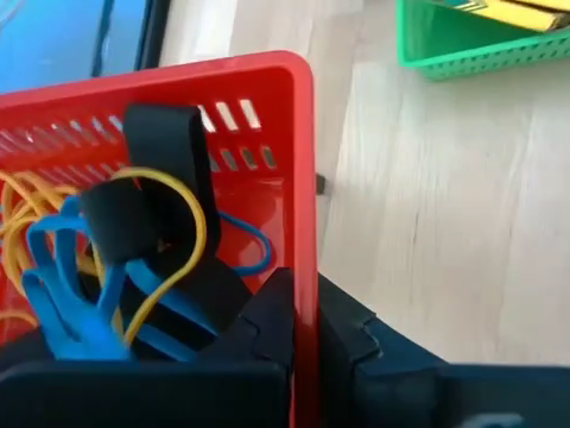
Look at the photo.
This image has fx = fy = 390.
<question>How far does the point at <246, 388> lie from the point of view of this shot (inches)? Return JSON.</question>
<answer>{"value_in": 1.4}</answer>
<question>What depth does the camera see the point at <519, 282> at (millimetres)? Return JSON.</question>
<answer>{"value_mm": 286}</answer>
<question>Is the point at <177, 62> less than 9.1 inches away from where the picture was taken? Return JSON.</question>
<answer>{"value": false}</answer>
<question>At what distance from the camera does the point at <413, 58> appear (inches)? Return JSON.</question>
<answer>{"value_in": 11.5}</answer>
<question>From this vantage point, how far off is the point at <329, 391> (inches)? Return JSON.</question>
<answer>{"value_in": 2.9}</answer>
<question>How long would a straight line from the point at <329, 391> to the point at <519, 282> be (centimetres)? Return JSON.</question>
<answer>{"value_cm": 26.7}</answer>
